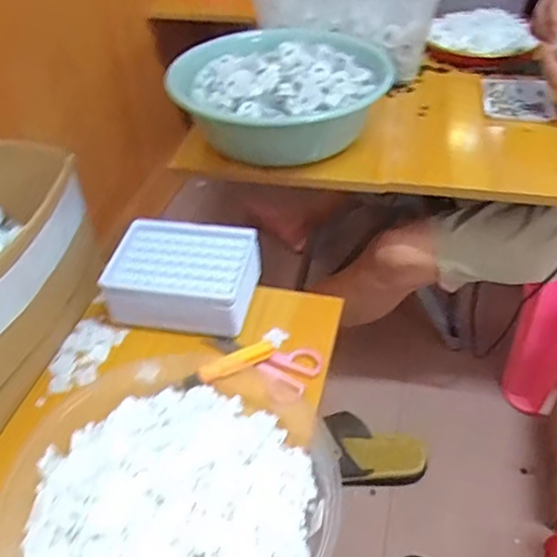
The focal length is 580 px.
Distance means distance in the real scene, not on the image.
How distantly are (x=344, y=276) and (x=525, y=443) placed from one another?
451mm

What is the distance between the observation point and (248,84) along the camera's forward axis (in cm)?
75.6

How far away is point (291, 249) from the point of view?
4.585 ft

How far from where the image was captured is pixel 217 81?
0.782 m

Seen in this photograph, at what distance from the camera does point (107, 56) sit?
1131 millimetres

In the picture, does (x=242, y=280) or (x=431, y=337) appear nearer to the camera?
(x=242, y=280)

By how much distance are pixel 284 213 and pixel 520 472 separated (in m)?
0.707

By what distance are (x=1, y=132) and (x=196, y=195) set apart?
518 millimetres

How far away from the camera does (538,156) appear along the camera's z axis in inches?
31.51

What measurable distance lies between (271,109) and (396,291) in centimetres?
33.8

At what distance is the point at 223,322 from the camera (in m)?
0.534

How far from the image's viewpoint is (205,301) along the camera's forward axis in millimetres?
523

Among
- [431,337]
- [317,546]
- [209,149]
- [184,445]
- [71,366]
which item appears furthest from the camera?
[431,337]

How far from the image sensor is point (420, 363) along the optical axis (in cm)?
117.5

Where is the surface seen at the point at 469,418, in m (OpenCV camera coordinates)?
(0.344, 0.253, 1.040)

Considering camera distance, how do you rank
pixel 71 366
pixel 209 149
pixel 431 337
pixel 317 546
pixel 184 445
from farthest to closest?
pixel 431 337, pixel 209 149, pixel 71 366, pixel 184 445, pixel 317 546

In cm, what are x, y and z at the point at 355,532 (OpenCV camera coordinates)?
(12.0, 39.5, 89.7)

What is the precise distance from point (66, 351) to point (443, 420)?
72.0 centimetres

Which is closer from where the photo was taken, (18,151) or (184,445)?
(184,445)

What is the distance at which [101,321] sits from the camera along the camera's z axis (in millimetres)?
573

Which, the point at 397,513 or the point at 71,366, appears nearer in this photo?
the point at 71,366

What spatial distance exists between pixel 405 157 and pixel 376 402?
437 mm

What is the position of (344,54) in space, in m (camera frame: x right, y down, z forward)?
(0.090, -0.303, 0.778)
